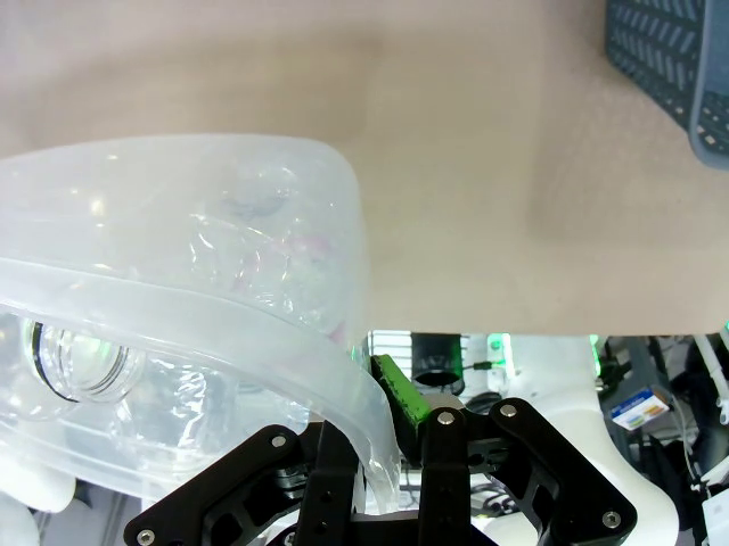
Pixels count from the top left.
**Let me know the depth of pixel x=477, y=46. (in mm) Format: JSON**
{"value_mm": 226}

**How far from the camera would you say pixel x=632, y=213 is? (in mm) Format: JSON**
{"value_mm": 296}

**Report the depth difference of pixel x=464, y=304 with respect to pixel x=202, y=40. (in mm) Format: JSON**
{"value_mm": 151}

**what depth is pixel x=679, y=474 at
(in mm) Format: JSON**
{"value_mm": 1659}

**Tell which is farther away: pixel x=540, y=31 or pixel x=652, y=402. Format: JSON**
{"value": "pixel x=652, y=402"}

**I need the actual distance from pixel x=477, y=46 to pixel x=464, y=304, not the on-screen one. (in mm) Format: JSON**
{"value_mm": 234}

